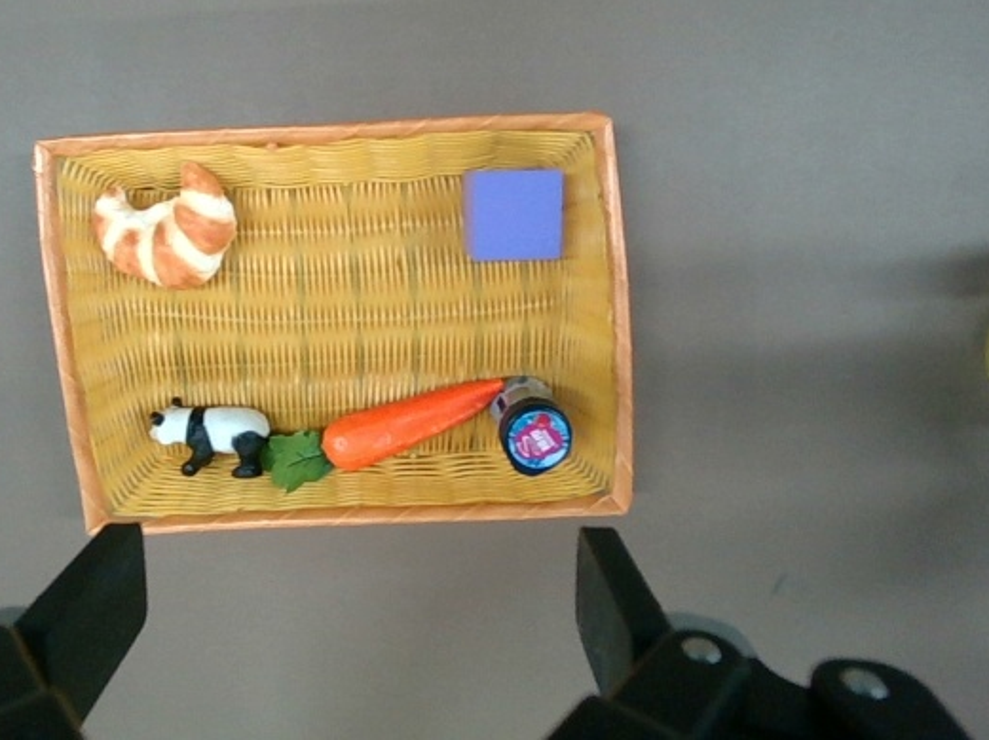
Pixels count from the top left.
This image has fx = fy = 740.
Prompt: What's the approach distance from the fingertips to the basket seen at (x=348, y=302), in centimeters? Return JSON.
Response: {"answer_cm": 40.5}

Prompt: What planar nudge makes the fingers point straight at the basket seen at (x=348, y=302), in centimeters? Return JSON. Count right and down as positive.
Response: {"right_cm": -3.5, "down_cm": -1.9}

